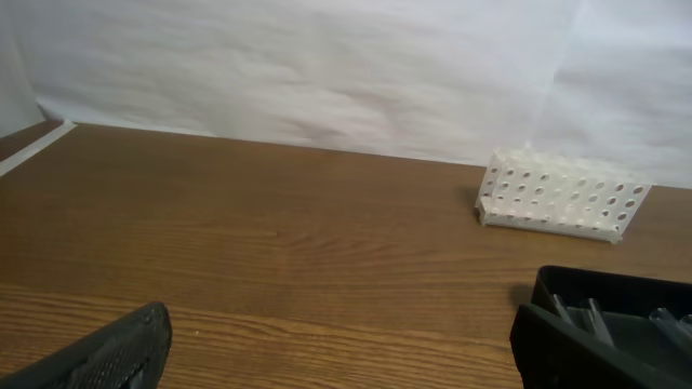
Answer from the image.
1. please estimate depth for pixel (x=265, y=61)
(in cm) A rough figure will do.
About 57cm.
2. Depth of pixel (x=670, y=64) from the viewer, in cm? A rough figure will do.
Roughly 53cm.
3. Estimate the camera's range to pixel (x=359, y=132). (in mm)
The camera is 623mm from pixel (x=359, y=132).
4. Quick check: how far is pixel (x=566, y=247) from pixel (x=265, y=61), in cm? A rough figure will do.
roughly 51cm
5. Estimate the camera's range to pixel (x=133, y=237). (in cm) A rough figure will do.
Its depth is about 39cm.
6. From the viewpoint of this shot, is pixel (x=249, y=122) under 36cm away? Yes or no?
no
